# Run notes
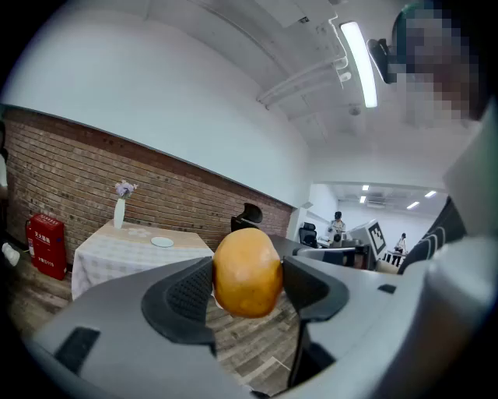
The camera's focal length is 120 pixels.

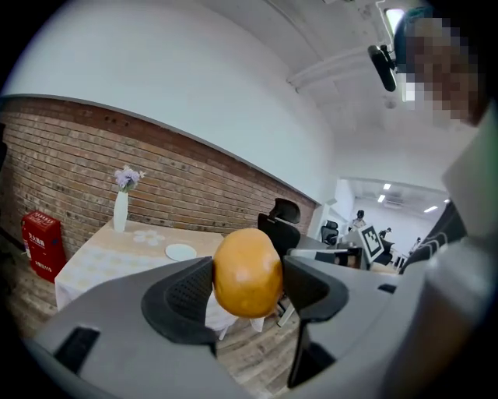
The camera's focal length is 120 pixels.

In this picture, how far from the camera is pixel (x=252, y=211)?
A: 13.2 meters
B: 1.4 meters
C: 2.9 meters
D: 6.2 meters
B
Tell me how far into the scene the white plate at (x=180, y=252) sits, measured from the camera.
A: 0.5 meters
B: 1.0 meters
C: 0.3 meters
A
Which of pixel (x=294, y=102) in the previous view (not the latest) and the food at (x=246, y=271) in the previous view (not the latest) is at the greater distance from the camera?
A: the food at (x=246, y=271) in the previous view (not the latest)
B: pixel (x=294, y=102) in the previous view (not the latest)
B
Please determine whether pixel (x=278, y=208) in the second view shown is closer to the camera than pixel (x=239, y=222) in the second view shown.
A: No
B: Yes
B
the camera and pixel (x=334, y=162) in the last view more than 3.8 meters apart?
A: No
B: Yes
A
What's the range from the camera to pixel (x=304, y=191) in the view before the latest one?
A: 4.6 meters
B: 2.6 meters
B
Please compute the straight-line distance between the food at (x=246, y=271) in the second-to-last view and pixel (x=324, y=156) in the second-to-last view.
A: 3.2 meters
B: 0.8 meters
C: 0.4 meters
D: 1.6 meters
A
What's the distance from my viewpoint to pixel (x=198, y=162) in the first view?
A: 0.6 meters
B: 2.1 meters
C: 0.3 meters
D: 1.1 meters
D
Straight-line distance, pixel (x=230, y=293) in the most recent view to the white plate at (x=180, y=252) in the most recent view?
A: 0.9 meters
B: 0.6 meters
B
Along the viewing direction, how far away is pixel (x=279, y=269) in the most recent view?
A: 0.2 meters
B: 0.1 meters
B
